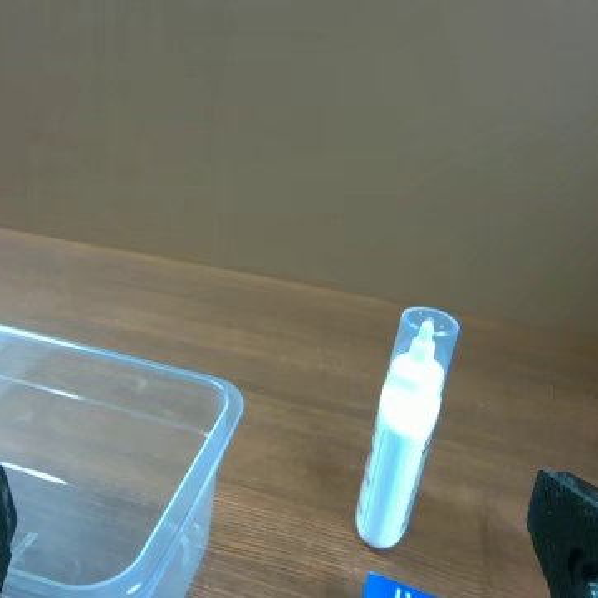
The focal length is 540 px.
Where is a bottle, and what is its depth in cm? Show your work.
Location: (426, 343)
Edges: (377, 421), (430, 435)
Size in pixels = √((430 - 377)² + (435 - 421)²) = 55 px
True size ≈ 2.7 cm
Depth = focal length · true size / size in pixels = 540 · 2.7 / 55 = 26.5 cm
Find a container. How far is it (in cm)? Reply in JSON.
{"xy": [130, 524], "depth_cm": 30.5}
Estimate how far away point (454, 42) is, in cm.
48.9
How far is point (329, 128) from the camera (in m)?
0.549
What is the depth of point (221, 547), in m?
0.298
